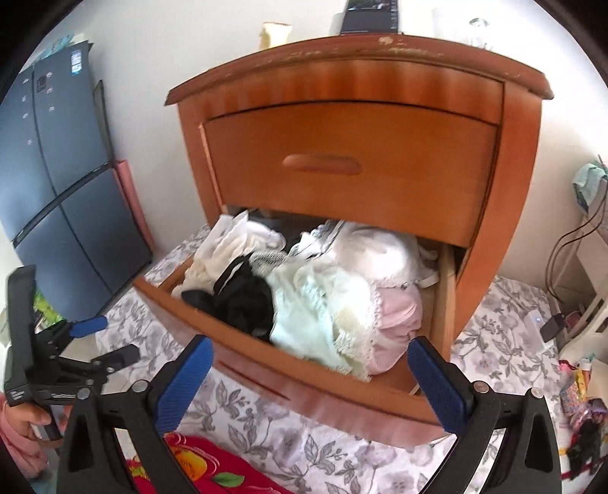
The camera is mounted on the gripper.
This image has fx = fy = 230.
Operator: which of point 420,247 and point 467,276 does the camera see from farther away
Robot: point 420,247
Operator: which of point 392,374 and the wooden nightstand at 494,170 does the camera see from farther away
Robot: point 392,374
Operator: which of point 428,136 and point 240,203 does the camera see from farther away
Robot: point 240,203
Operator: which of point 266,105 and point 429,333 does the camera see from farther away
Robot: point 429,333
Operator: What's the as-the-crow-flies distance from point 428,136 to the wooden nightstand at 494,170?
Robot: 7.6 centimeters
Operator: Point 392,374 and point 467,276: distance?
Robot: 15.2 centimeters
